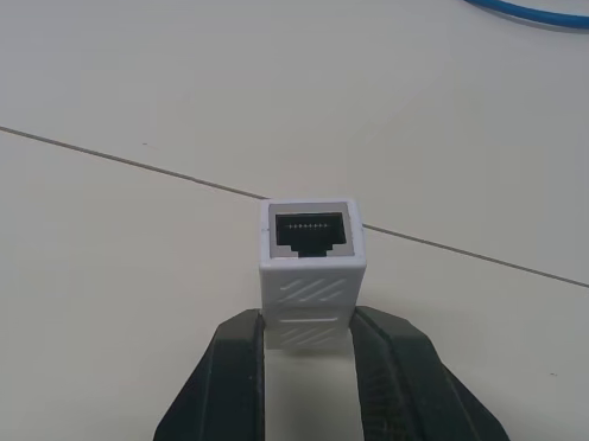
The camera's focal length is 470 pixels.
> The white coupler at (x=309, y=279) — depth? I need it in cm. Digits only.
9.1
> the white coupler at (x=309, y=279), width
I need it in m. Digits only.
0.020
